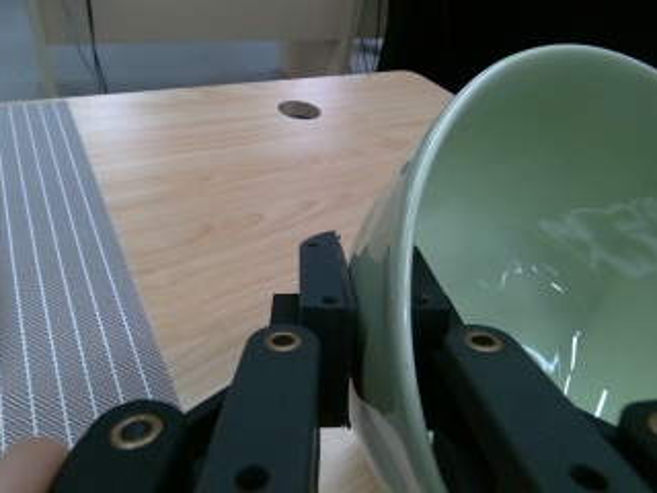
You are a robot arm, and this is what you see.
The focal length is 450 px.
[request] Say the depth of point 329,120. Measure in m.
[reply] Depth: 0.503 m.
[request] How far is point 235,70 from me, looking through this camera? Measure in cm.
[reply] Approximately 228.3 cm.
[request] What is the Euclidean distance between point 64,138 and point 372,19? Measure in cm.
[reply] Estimated: 183.5 cm.
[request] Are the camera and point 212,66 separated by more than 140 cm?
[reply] yep
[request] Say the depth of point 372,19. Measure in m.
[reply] 1.932 m, roughly.
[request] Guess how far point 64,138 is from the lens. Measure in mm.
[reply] It's about 386 mm away.
